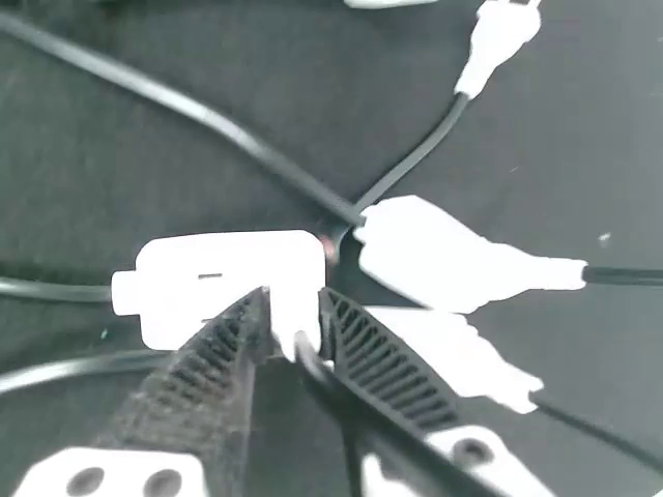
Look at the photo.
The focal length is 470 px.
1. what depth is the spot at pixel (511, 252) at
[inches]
8.7 inches.
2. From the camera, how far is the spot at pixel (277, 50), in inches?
Close to 6.3 inches.
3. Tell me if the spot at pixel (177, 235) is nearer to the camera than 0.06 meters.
No.
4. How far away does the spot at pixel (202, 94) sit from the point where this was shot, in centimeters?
That's 14.7 centimeters.
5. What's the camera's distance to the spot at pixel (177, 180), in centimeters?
About 14.3 centimeters.
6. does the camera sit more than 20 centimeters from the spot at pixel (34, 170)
No.
